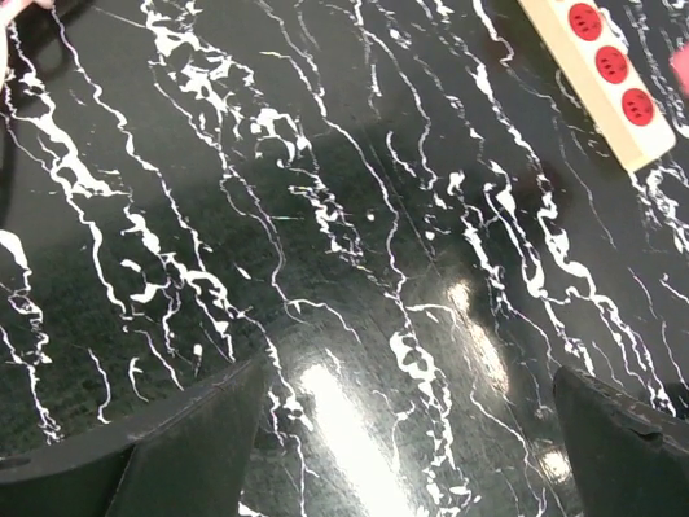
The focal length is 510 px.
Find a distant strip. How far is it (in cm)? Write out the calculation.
Location: (609, 65)
Edges: (575, 92), (628, 55)
Span in pixels = sqrt((628 - 575)^2 + (92 - 55)^2) = 65 px
Real span ≈ 5.5 cm
Distance from the camera = focal length * real span / span in pixels = 510 * 5.5 / 65 = 43.2 cm
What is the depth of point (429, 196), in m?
0.402
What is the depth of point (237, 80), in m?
0.363
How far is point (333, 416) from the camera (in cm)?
35.0
